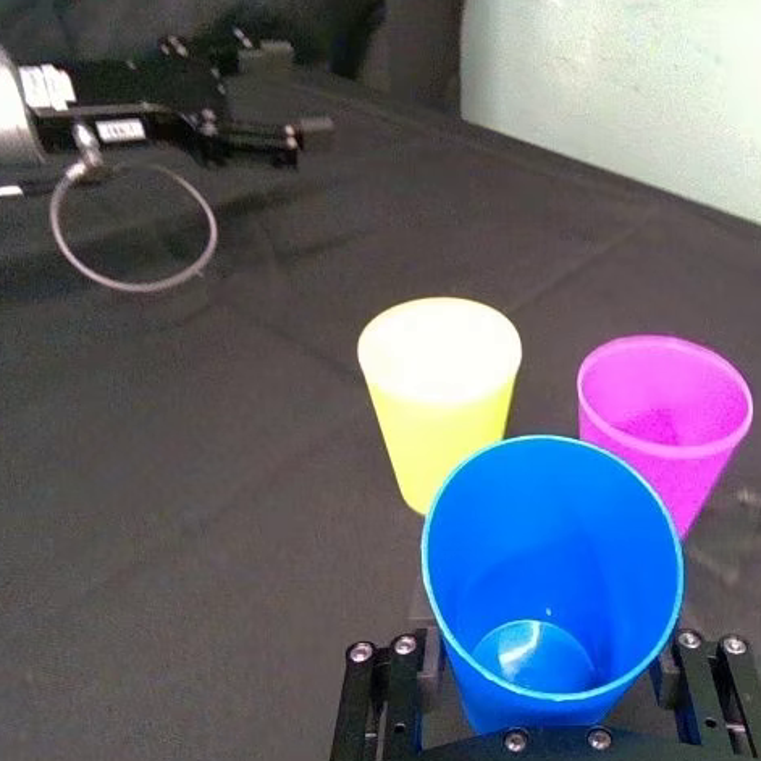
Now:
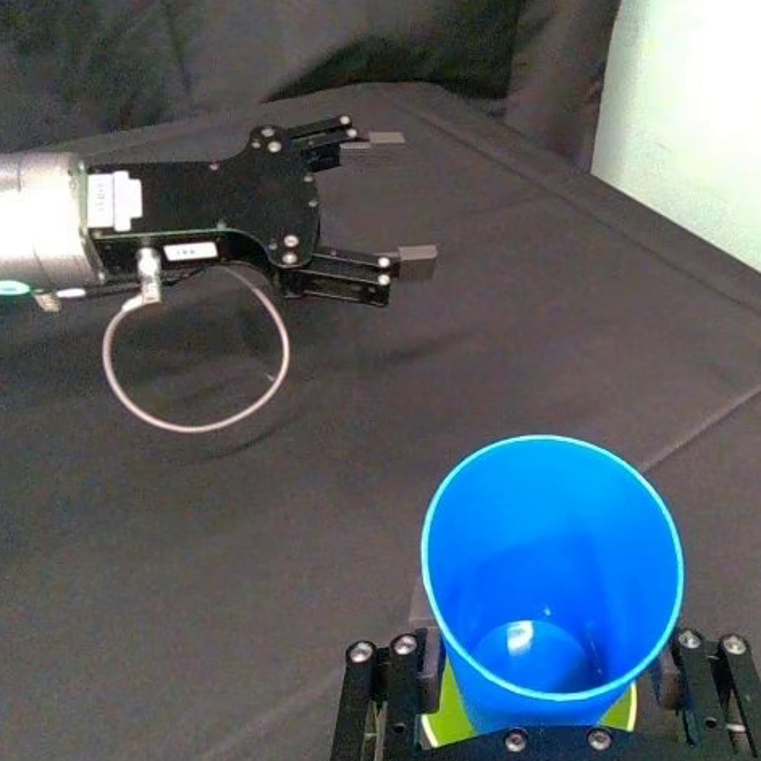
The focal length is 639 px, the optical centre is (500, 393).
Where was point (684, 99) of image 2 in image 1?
[533, 65]
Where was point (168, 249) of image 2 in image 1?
[101, 127]
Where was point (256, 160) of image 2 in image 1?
[167, 61]
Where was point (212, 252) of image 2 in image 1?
[139, 132]
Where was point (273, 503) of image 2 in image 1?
[215, 352]
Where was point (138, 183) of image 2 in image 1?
[65, 75]
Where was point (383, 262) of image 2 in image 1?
[289, 130]
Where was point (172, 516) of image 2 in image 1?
[125, 370]
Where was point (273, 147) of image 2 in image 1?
[181, 51]
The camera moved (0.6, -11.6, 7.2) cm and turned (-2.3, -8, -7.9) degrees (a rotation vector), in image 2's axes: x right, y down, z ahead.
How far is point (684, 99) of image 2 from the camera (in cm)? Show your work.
In image 1: (533, 65)
Lens distortion: small
Without the rotation = (533, 65) rotated by (2.3, 8, 7.9) degrees = (674, 38)
Parallax in y = 38 − 99 = -61 px
Pixels from centre = 38 − 393 = -355 px
Depth = (focal length × move down − pixels from centre × move ahead) ÷ parallax = (639 × (-11.6) − (-355) × 7.2) ÷ (-61) = (-7412.4 − (-2556)) ÷ (-61) = -4856.4 ÷ (-61) = 79.6 cm
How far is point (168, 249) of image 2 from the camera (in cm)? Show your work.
In image 1: (101, 127)
Lens distortion: small
Without the rotation = (101, 127) rotated by (2.3, 8, 7.9) degrees = (248, 72)
Parallax in y = 72 − 249 = -177 px
Pixels from centre = 72 − 393 = -321 px
Depth = (focal length × move down − pixels from centre × move ahead) ÷ parallax = (639 × (-11.6) − (-321) × 7.2) ÷ (-177) = (-7412.4 − (-2311.2)) ÷ (-177) = -5101.2 ÷ (-177) = 28.8 cm
